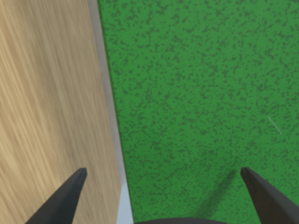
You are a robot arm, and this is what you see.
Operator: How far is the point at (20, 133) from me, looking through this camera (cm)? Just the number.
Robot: 37.7
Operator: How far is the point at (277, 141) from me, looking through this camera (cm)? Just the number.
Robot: 14.1
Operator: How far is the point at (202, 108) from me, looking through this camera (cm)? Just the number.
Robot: 12.9
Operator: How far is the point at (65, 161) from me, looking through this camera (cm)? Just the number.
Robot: 54.9
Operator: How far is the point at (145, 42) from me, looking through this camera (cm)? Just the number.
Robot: 11.1
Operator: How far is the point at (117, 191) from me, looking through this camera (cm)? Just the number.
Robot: 118.3
